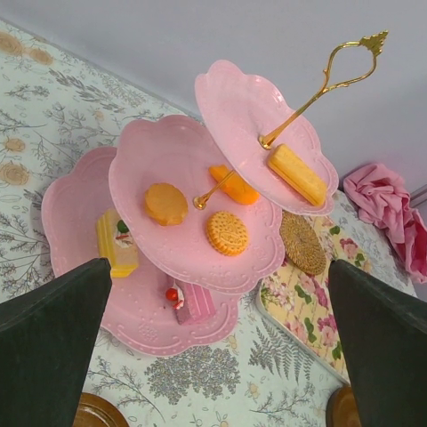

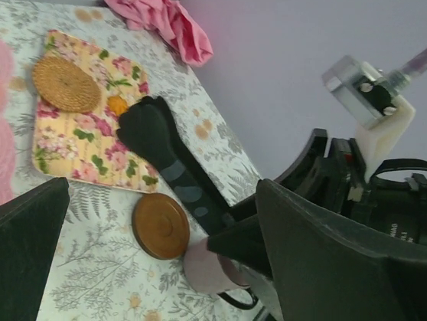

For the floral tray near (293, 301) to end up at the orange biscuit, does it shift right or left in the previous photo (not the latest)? Left
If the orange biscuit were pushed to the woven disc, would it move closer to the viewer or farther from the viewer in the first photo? Farther
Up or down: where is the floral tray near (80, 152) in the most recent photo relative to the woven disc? Down
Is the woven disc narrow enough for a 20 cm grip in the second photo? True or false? True
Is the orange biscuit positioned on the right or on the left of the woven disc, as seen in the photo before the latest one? Left
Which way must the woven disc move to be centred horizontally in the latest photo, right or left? Right
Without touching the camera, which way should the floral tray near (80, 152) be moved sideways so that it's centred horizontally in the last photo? Right
